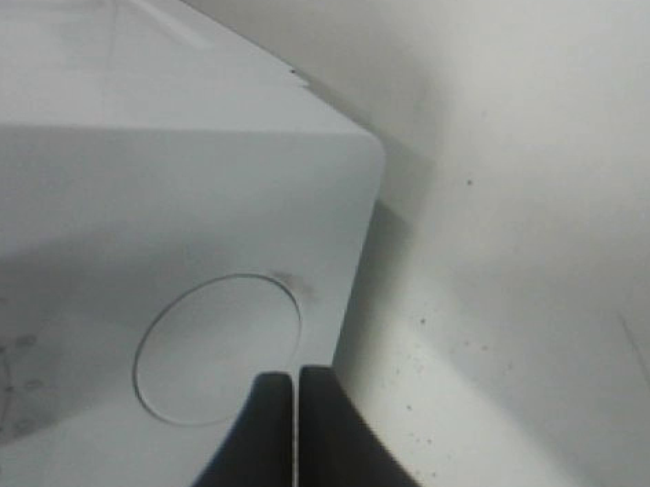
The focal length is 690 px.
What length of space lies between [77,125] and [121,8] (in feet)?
0.335

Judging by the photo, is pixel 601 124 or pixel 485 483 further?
pixel 485 483

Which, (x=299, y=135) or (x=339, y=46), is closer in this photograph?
(x=299, y=135)

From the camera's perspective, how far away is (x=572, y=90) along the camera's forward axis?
124mm

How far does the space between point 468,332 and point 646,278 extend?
40mm

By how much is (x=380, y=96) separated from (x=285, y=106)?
0.127ft

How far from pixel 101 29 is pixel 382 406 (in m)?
0.113

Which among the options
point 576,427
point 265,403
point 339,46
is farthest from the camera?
point 339,46

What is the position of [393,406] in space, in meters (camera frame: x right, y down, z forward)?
(0.016, 0.039, 0.167)

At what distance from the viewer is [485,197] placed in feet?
0.460

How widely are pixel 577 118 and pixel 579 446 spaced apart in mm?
57

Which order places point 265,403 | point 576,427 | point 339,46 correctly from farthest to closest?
point 339,46 > point 576,427 > point 265,403

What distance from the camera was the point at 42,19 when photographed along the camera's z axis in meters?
0.154

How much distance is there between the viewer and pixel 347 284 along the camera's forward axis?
145mm

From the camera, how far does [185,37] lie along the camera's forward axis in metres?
0.172

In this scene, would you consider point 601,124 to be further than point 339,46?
No

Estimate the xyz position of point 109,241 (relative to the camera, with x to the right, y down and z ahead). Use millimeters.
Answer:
(-35, 0, 110)

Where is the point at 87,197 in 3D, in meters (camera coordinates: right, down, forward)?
(-0.037, -0.007, 0.105)

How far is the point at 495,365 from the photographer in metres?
0.140

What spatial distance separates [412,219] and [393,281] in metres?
0.016

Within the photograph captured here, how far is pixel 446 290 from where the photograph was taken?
0.150 metres

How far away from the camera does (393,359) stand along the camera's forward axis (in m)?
0.166

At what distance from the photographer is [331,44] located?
7.18 inches
